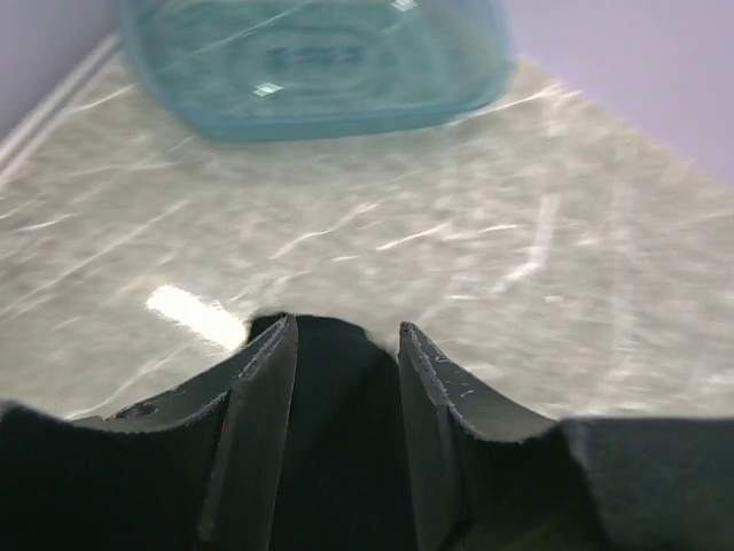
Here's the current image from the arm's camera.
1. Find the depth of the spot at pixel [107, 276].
About 37cm.
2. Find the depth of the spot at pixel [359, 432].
About 38cm.
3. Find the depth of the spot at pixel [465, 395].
About 9cm.
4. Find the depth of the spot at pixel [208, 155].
About 43cm.
